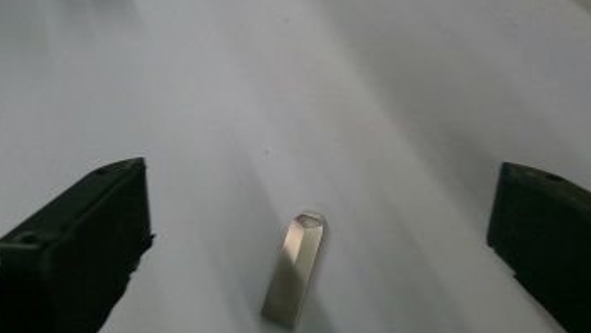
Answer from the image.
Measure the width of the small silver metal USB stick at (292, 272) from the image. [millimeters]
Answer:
12 mm.
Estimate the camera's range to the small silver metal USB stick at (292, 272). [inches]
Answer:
5.0 in.
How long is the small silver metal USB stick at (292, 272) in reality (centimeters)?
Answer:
3.9 cm.
